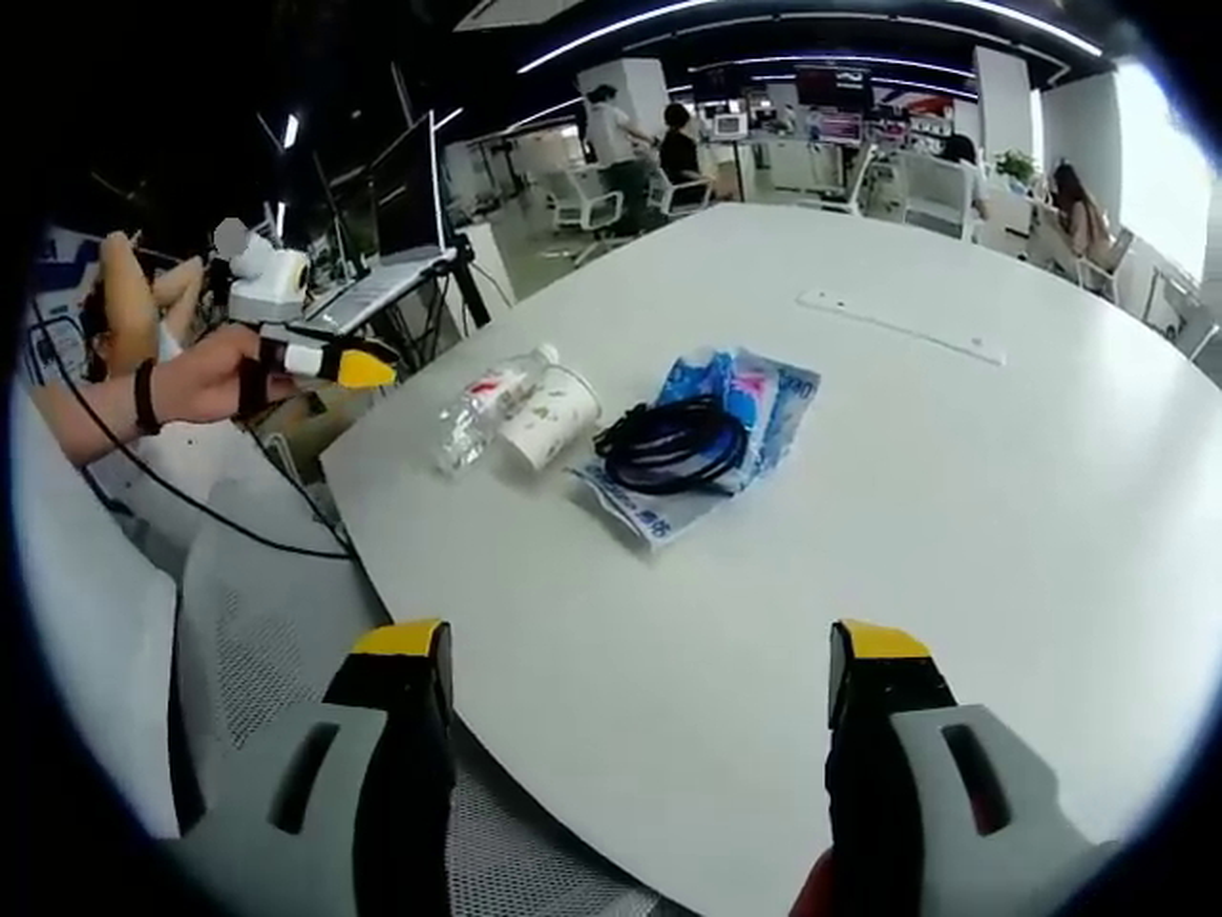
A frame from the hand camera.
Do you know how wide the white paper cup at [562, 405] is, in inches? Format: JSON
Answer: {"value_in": 2}
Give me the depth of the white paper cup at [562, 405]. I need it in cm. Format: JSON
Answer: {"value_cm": 33}
